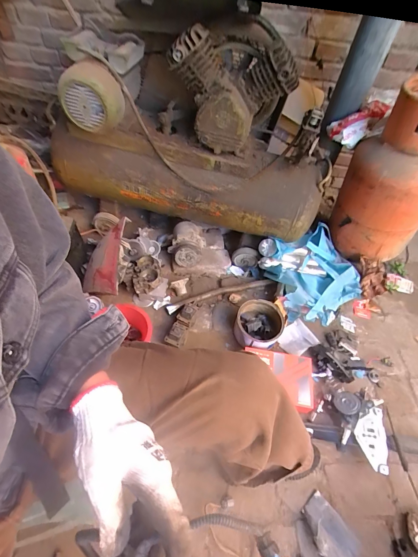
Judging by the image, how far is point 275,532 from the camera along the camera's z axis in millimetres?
717

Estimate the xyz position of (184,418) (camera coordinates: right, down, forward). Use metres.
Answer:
(-0.034, 0.197, 0.423)

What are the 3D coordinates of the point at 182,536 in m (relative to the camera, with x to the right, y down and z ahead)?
(-0.020, 0.200, 0.233)

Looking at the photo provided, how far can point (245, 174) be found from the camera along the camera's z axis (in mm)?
954

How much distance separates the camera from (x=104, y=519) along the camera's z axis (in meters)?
0.256

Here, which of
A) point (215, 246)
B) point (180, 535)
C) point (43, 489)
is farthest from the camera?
point (215, 246)

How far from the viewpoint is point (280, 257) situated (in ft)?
3.608

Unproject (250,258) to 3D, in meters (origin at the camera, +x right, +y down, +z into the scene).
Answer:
(0.158, -0.078, 1.151)

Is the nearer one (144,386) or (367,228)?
(144,386)

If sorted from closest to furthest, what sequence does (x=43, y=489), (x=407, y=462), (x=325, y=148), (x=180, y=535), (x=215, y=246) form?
1. (x=180, y=535)
2. (x=43, y=489)
3. (x=407, y=462)
4. (x=325, y=148)
5. (x=215, y=246)

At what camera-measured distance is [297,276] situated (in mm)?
1102

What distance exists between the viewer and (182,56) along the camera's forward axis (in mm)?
690

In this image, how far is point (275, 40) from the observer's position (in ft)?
2.227

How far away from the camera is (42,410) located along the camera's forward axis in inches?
12.87

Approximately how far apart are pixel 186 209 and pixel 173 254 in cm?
17.2

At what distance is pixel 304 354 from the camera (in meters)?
0.989

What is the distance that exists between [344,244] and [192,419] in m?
1.046

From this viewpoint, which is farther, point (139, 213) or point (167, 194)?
point (139, 213)

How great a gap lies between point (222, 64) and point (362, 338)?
974 millimetres

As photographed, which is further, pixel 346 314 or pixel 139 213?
pixel 139 213

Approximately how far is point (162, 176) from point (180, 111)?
192 mm

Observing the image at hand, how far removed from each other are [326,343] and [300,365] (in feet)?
0.563

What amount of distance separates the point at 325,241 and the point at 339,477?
31.10 inches
